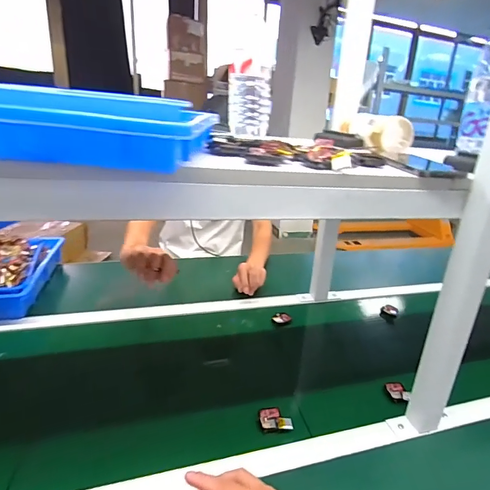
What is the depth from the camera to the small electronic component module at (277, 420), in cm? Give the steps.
Edge pixels: (257, 420), (291, 420)
Physical size across the view ≈ 5.6 cm
Size in the image = 291 - 257 = 34 px
Focal length ≈ 360 px
Depth = focal length * physical size / size in the image = 360 * 5.6 / 34 = 59.3 cm
